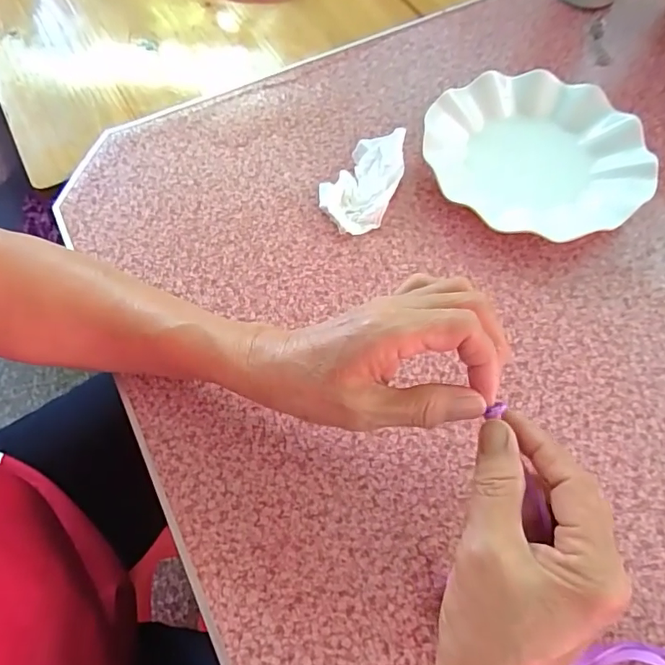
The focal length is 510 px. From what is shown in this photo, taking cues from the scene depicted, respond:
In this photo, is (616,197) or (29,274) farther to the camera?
(616,197)

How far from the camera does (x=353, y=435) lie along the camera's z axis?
13.74 inches

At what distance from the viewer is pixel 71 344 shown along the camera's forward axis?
0.317 metres

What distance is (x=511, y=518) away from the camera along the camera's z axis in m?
0.232

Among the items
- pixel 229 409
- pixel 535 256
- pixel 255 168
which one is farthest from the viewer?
pixel 255 168

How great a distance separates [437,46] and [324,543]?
0.490 meters

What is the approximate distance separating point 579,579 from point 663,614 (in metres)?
0.142

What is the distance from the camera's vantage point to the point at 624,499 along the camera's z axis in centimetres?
33.3

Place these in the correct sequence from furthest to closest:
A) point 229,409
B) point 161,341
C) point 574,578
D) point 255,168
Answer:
point 255,168, point 229,409, point 161,341, point 574,578

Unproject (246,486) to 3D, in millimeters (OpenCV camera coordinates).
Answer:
(-57, 101, 331)

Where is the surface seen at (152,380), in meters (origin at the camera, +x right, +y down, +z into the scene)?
(-0.130, 0.035, 0.359)

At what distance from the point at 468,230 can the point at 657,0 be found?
0.378m

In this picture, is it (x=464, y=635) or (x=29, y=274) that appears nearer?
(x=464, y=635)

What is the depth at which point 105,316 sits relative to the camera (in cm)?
30.8

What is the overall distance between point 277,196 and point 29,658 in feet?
1.174

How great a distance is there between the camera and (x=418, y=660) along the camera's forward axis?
0.956ft

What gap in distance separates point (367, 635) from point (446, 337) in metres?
0.181

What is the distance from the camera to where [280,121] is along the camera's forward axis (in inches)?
19.00

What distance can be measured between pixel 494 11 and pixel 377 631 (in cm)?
59.1

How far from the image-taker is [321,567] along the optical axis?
0.311m

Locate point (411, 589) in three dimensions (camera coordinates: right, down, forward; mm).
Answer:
(46, 154, 307)

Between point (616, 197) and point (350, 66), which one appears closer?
point (616, 197)

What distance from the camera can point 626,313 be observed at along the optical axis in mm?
392
